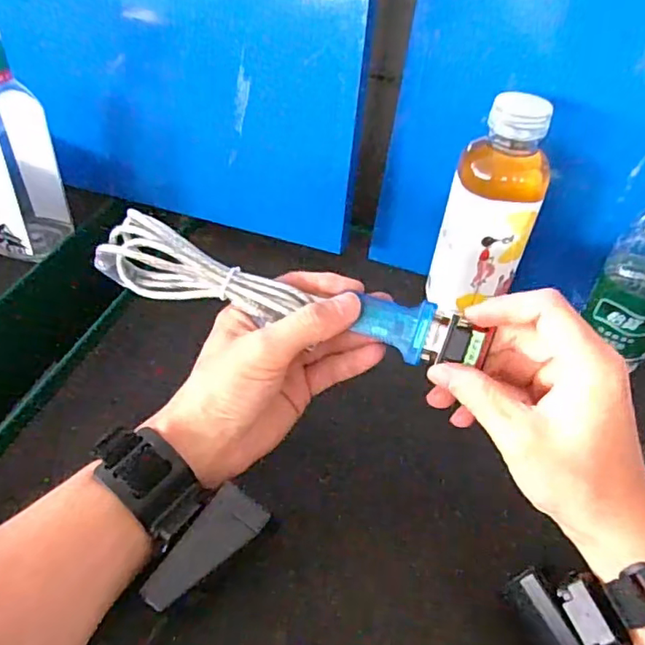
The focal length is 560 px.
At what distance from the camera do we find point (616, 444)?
0.869 ft

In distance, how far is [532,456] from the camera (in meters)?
0.275

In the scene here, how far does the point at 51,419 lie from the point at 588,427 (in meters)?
0.339

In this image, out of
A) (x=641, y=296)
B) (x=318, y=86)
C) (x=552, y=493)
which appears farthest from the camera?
(x=318, y=86)

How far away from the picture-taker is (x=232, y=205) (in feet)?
1.732

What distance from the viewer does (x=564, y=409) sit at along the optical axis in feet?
0.879

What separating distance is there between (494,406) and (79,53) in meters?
0.433

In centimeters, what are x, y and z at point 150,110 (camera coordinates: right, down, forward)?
(-14.9, -18.2, 50.1)

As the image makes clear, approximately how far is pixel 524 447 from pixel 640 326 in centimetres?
20.9

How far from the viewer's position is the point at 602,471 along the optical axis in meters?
0.259

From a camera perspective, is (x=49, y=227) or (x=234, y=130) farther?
(x=49, y=227)

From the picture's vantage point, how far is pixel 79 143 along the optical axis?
20.05 inches

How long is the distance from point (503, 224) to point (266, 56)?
230 mm

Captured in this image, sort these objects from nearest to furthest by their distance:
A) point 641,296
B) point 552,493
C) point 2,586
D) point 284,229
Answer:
1. point 2,586
2. point 552,493
3. point 641,296
4. point 284,229

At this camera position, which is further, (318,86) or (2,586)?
(318,86)

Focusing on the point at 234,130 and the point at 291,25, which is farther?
the point at 234,130

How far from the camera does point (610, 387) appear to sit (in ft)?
0.862

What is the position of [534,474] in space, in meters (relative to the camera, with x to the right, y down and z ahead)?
(0.106, 0.076, 0.276)

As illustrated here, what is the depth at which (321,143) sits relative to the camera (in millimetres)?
482

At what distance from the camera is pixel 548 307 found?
279mm

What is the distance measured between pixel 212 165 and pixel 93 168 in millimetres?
109

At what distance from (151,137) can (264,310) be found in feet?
0.883

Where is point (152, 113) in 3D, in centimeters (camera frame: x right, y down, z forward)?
(-14.7, -17.9, 50.1)
